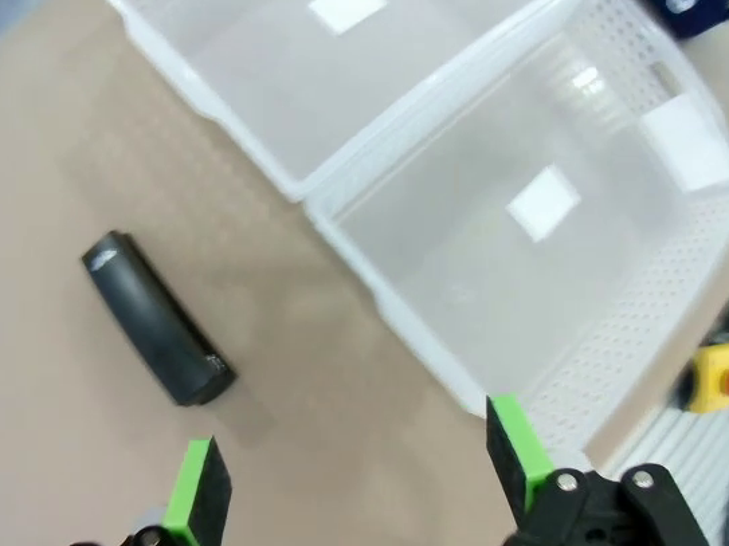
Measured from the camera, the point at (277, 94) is 13.2 in away.
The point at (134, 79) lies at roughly 12.1 in from the camera.
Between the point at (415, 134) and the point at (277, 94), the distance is 4.1 in.
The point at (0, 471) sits 9.7 in from the camera.
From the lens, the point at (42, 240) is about 10.9 in away.
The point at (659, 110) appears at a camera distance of 13.4 in.
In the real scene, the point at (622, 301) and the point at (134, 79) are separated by 16.2 in, point to point.
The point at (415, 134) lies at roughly 13.0 in from the camera.
